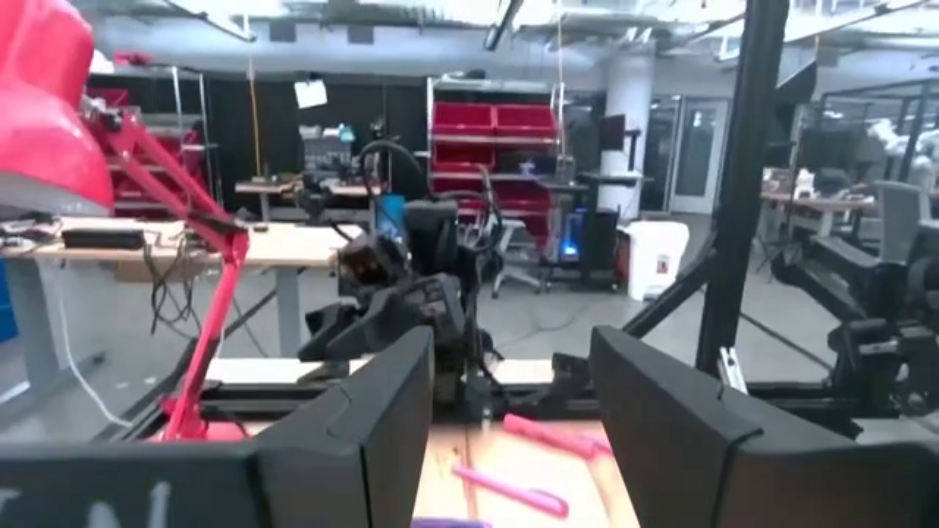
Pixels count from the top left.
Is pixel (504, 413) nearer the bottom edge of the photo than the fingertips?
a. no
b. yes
b

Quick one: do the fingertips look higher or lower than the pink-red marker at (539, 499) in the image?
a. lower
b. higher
b

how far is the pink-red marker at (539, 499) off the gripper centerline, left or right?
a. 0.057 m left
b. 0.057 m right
b

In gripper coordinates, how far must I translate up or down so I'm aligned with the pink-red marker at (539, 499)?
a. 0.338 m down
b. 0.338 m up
a

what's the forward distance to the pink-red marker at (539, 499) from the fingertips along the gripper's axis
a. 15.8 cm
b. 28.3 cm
b

